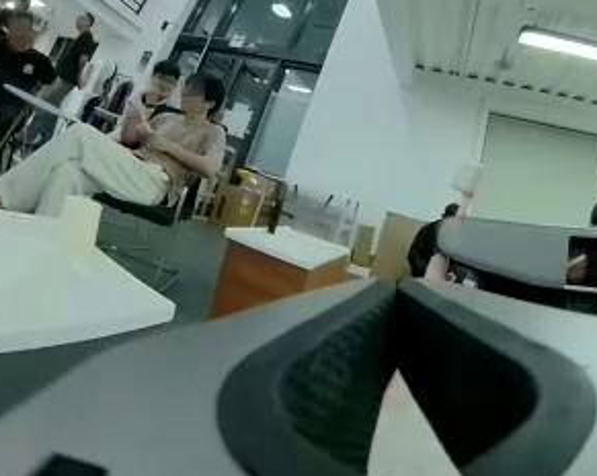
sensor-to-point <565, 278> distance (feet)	0.4
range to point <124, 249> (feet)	6.7
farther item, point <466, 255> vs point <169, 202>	point <169, 202>
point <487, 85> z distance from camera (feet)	9.7
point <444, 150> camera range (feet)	10.8
